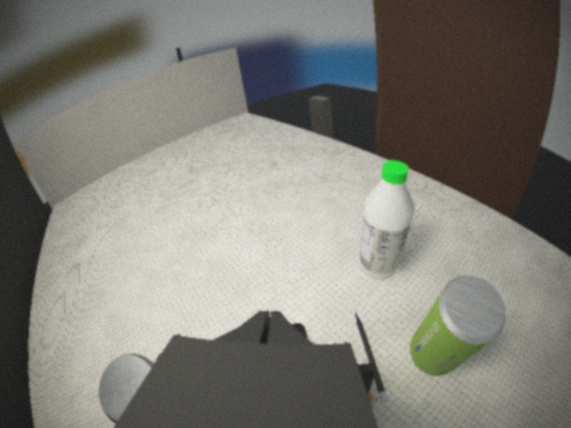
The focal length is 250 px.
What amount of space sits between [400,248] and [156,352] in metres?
0.357

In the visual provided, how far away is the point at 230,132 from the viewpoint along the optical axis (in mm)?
878

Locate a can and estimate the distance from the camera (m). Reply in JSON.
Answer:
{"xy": [458, 326], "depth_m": 0.162}

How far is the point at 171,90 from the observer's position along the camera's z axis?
0.815m

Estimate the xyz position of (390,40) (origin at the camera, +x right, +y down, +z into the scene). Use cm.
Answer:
(52.7, -86.6, 98.2)

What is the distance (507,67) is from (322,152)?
35.34 inches

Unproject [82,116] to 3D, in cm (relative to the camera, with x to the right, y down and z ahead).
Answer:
(-71.9, -34.1, 64.2)

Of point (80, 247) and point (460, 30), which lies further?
point (460, 30)

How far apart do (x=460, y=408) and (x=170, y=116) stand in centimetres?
111.9

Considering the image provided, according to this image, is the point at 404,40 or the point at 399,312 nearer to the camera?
the point at 399,312

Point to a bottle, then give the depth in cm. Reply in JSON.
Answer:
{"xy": [386, 223], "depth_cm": 27.0}

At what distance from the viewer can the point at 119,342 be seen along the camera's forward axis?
0.292 m

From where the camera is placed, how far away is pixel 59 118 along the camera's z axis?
0.584 m

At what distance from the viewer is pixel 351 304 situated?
315mm

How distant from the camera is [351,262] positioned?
0.370 metres

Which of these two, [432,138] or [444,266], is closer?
[444,266]

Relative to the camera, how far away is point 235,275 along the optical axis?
37.9cm

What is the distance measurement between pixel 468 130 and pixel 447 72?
281 mm

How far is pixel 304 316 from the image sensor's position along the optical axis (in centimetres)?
31.1

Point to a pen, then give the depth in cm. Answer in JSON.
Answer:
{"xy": [371, 359], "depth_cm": 24.5}
